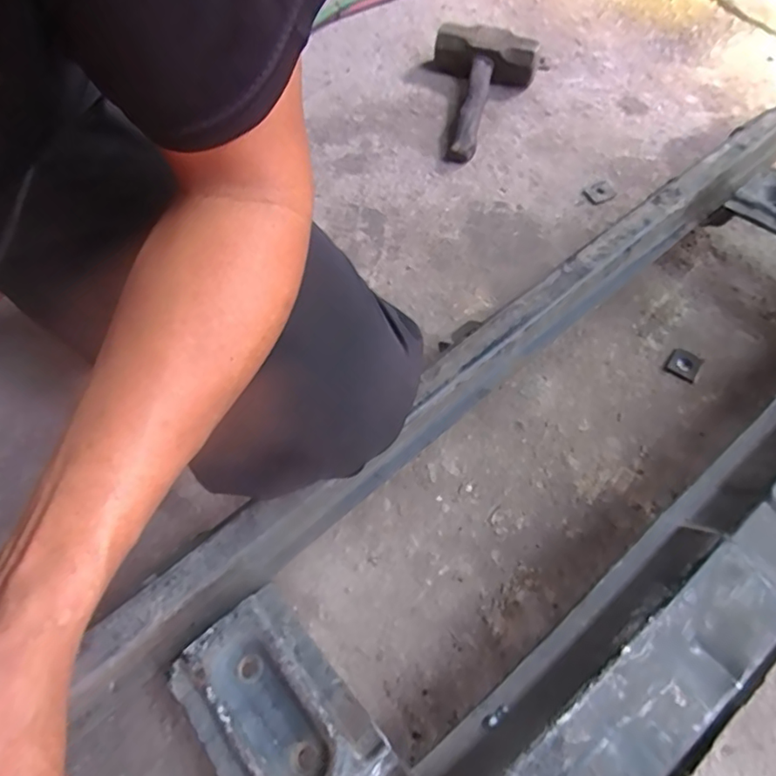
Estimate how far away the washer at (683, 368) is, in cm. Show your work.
Edge pixels: (668, 357), (698, 372)
Real size parallel to the image plane ≈ 3.8 cm
Size in pixels = √((698 - 668)² + (372 - 357)²) = 34 px
Focal length ≈ 550 px
Depth = focal length × real size / size in pixels = 550 × 3.8 / 34 = 61.5 cm
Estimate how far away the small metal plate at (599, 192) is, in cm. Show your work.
Edge pixels: (586, 199), (612, 186)
Real size parallel to the image plane ≈ 4.0 cm
Size in pixels = √((612 - 586)² + (199 - 186)²) = 29 px
Depth = focal length × real size / size in pixels = 550 × 4.0 / 29 = 75.9 cm
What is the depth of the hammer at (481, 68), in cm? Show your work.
Edge pixels: (464, 25), (464, 163)
Real size parallel to the image plane ≈ 20.5 cm
Size in pixels = 163 - 25 = 138 px
Depth = focal length × real size / size in pixels = 550 × 20.5 / 138 = 81.7 cm
